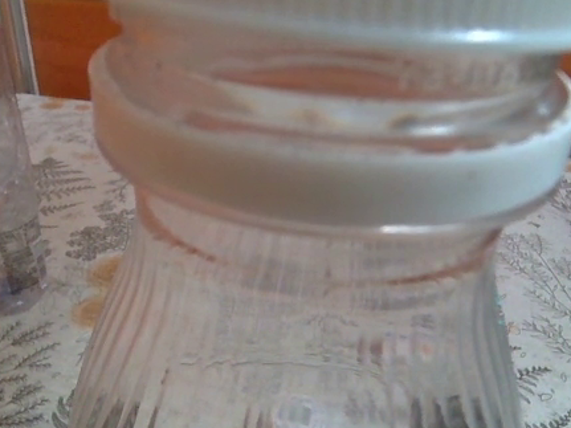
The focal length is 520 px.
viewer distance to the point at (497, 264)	38.0cm.
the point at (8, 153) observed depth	26.3cm.
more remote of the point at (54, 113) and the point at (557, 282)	The point at (54, 113).
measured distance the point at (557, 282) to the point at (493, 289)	5.0cm.
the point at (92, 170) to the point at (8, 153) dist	22.2cm.
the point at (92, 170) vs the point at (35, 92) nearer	The point at (92, 170).
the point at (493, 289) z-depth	35.3cm.
